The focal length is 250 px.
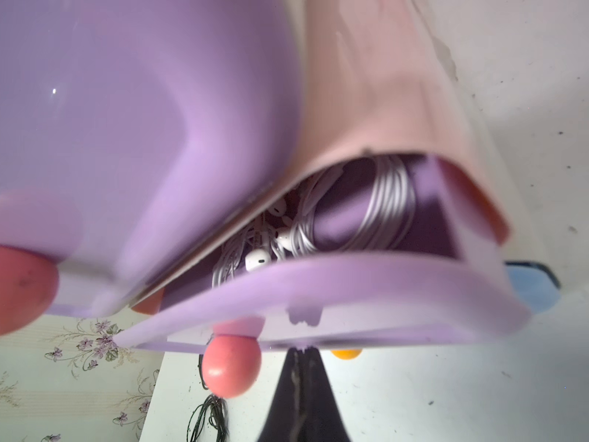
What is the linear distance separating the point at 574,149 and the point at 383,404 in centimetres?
17.4

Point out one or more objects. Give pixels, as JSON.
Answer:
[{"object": "pink knob", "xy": [231, 367]}, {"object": "white earphones", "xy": [387, 206]}, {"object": "orange knob", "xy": [346, 353]}, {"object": "lilac drawer", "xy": [362, 291]}]

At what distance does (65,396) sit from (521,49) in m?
0.81

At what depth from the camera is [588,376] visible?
0.333ft

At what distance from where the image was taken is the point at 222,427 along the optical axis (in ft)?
0.93

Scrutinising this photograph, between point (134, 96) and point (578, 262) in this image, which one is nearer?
point (134, 96)

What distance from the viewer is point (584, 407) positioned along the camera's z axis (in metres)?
0.10

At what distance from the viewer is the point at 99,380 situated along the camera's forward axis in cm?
52.5

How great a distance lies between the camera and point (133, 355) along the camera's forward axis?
568mm

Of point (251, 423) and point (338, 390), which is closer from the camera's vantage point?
point (251, 423)

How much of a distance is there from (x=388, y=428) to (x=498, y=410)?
0.06 meters

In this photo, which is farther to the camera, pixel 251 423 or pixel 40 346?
pixel 40 346

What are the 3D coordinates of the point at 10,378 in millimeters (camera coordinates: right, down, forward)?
(-515, 266, 457)

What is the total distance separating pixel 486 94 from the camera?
17.5 centimetres

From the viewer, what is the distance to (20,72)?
0.04 metres

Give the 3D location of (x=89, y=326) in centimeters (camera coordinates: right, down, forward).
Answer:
(-44.0, 21.2, 53.8)

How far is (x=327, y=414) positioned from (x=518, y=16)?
26.6cm

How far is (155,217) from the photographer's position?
52mm
